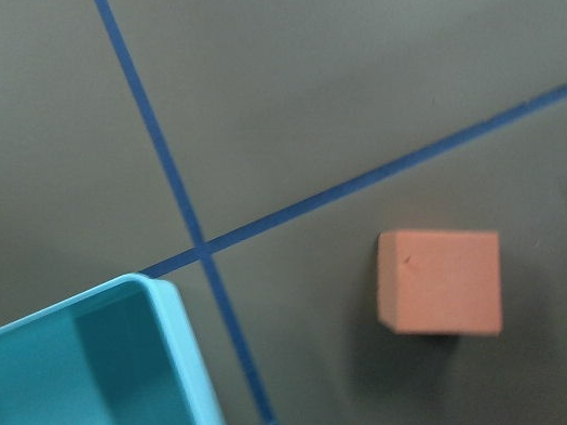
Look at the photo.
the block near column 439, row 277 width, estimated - 7.5 cm.
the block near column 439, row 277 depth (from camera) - 30.8 cm.
